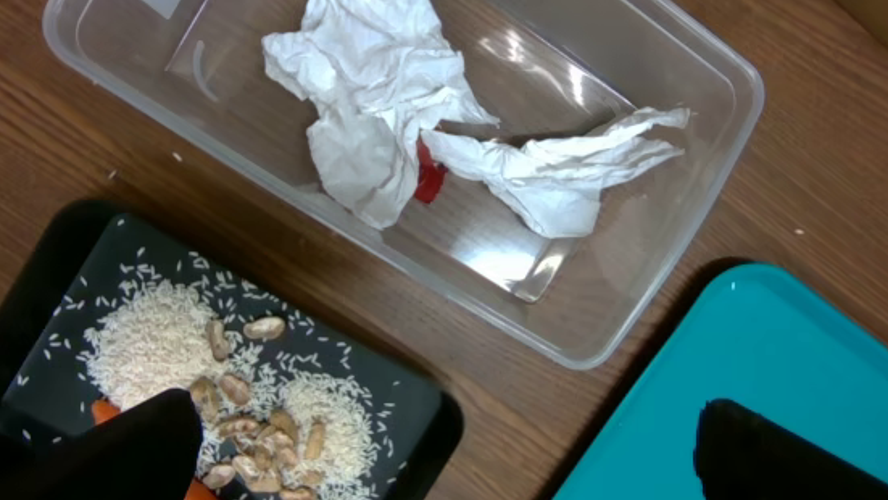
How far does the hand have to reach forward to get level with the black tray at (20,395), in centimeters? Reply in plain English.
The axial distance from the jaws to the black tray at (20,395) is 17.8 centimeters.
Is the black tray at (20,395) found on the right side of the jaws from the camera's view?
No.
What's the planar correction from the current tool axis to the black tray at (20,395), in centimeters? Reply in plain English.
The in-plane displacement from the gripper axis to the black tray at (20,395) amounts to 27.3 centimeters left and 16.4 centimeters down.
